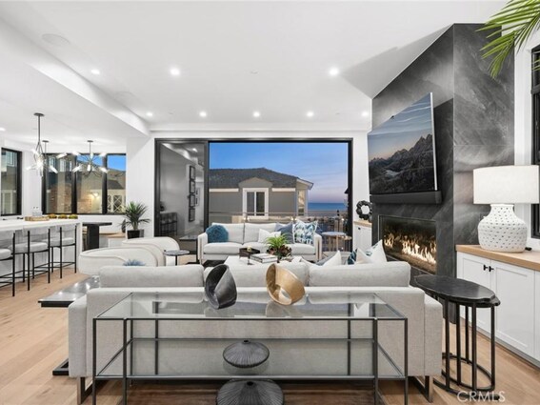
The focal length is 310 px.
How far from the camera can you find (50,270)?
5285mm

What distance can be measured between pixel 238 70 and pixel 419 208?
9.34 ft

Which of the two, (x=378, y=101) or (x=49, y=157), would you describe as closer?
(x=378, y=101)

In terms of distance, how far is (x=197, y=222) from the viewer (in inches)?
281

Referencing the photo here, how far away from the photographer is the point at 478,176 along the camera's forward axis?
2.70 meters

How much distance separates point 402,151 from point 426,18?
4.70 ft

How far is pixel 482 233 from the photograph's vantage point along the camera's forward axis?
107 inches

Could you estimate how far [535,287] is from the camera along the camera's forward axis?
2.16 metres

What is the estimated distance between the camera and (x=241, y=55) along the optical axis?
3.64m

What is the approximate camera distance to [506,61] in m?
2.96

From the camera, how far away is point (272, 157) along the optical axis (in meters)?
13.1

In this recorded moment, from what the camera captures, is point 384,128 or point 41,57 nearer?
point 41,57

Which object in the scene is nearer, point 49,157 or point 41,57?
point 41,57

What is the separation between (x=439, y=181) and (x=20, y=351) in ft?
13.5

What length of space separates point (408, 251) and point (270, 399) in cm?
300

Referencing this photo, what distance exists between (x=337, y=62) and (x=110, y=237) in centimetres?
578

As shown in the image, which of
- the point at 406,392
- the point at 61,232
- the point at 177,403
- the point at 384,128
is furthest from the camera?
the point at 61,232

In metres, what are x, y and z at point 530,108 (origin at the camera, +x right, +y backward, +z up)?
(2.50, -2.88, 0.90)

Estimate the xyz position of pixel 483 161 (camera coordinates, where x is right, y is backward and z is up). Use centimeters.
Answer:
(211, -298, 40)

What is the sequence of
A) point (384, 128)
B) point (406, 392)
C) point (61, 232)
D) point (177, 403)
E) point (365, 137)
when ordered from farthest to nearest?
point (365, 137) > point (61, 232) > point (384, 128) > point (177, 403) > point (406, 392)

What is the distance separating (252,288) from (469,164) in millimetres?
2472

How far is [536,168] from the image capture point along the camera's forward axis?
7.97ft

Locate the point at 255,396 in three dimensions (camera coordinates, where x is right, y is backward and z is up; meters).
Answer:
(-0.08, -1.77, -1.11)
